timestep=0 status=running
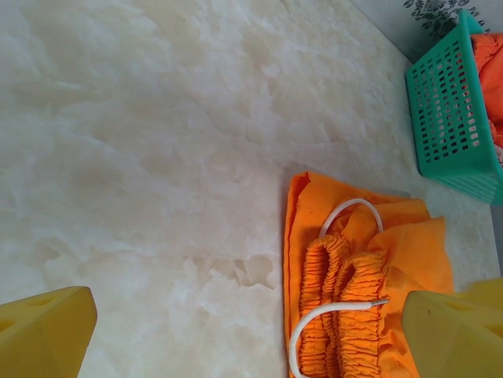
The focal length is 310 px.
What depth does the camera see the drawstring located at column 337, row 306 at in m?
around 0.253 m
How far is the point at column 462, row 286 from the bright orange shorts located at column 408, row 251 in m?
around 0.274 m
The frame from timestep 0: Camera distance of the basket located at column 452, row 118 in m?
around 0.429 m
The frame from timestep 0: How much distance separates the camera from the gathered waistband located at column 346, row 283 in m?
around 0.261 m
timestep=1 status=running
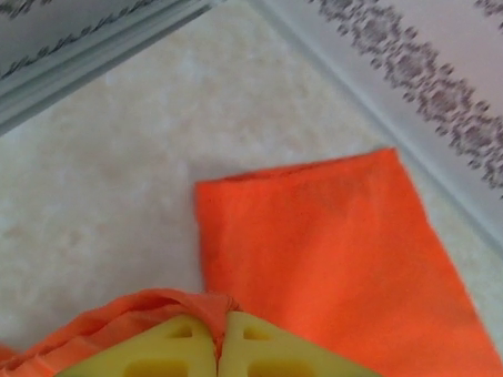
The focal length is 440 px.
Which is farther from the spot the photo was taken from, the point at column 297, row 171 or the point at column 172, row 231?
the point at column 297, row 171
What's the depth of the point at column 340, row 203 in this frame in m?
around 0.493 m
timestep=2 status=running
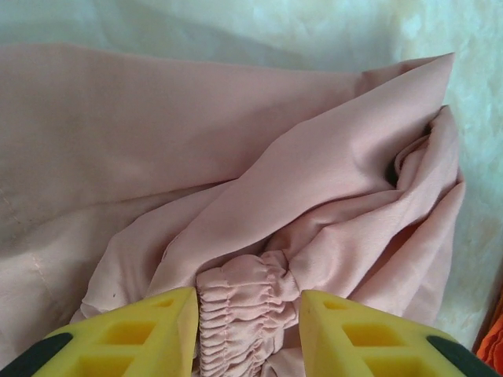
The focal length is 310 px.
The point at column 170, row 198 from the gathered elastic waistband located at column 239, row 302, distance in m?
around 0.056 m
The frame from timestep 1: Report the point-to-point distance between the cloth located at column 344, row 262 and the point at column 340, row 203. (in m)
around 0.067 m
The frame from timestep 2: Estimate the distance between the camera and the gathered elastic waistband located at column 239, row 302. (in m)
around 0.122 m
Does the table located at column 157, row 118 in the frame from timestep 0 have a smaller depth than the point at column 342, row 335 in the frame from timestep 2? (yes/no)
no
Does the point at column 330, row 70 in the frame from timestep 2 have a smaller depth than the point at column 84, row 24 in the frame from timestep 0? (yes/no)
yes
